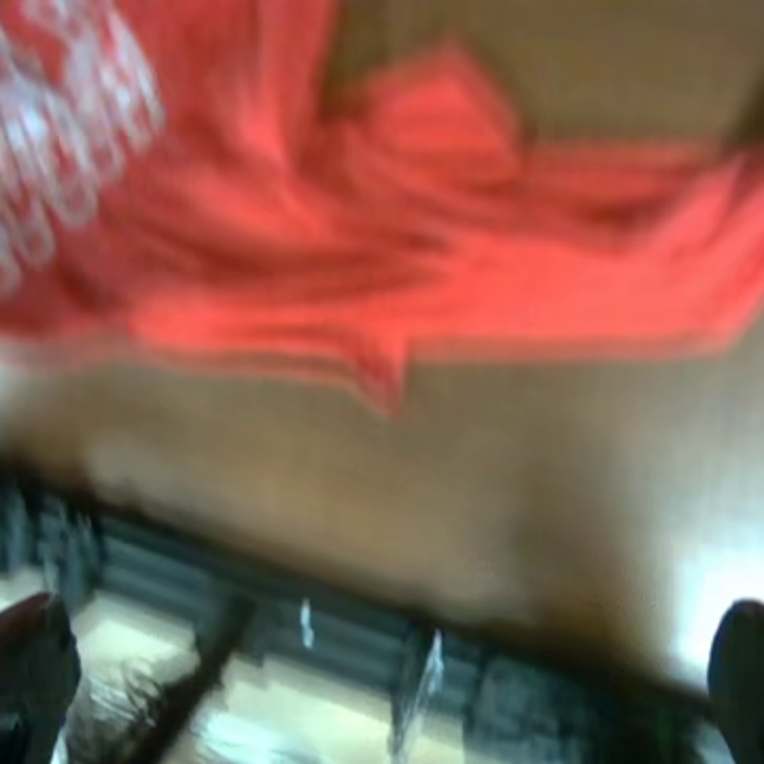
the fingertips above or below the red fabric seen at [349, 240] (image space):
Below.
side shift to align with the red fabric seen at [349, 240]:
Left: 27 mm.
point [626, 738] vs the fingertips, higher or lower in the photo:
Lower.
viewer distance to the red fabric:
388 mm.
